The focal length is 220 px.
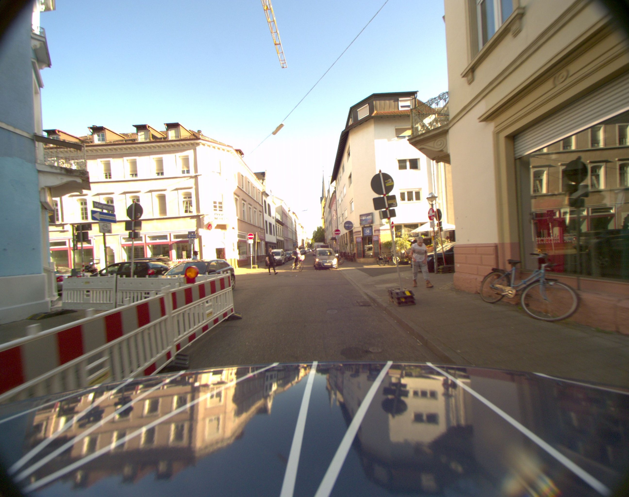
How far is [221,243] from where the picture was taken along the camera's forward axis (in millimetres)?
20786

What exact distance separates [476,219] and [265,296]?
6867 mm

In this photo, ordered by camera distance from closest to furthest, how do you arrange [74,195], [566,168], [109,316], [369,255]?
[566,168] → [109,316] → [74,195] → [369,255]

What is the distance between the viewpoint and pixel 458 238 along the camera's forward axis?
608 centimetres

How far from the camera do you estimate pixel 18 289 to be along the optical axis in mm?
5849

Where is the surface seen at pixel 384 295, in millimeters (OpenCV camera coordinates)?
(2305, 1469, 7355)

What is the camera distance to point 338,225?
37.5 meters

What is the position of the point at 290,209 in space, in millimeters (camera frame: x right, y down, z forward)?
(-7709, -12887, 67961)

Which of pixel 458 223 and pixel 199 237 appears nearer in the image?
pixel 458 223

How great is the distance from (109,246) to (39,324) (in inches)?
704

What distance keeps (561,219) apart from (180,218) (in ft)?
75.2

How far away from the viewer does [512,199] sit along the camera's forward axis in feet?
14.5

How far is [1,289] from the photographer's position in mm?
5535

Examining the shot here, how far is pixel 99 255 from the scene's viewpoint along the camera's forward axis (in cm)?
1971

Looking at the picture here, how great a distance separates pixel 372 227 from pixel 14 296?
64.5ft

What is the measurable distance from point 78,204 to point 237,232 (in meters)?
13.8

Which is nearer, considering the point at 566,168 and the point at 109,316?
the point at 566,168

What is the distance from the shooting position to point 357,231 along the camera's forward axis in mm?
21237

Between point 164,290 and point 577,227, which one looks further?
point 164,290

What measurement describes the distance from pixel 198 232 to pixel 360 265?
46.4ft

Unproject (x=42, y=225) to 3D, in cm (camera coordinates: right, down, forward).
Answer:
(-895, -82, 724)

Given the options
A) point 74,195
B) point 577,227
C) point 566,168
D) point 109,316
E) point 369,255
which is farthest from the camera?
point 369,255

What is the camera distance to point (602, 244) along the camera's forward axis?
3.53 meters
